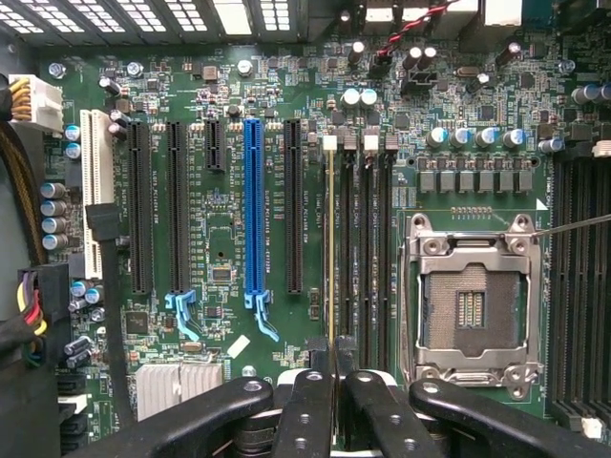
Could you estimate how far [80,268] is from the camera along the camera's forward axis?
0.201 meters

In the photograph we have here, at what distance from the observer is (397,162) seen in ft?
0.657

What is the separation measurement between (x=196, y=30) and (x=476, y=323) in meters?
0.210

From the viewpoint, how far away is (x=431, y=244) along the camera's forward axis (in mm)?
199

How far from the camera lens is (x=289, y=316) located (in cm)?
20.5

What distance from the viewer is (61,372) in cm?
20.6

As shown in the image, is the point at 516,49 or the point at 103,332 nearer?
the point at 516,49

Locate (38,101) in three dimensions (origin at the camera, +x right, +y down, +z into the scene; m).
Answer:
(-0.129, -0.064, 0.180)

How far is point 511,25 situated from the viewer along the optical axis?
169 mm

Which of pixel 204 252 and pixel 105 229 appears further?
pixel 204 252

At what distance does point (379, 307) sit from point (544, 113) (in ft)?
0.447

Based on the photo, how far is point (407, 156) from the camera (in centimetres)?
20.0

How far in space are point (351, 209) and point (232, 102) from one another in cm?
8.5

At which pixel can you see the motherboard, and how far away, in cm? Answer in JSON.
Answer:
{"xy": [221, 345], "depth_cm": 20.6}

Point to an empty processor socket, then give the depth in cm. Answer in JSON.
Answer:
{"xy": [468, 305], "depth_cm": 20.1}

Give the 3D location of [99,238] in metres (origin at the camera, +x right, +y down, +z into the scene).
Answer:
(-0.099, 0.002, 0.181)

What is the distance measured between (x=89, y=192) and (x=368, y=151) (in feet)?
0.461

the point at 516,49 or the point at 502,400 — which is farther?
the point at 502,400

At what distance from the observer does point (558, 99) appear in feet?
0.650

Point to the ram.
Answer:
[329,247]
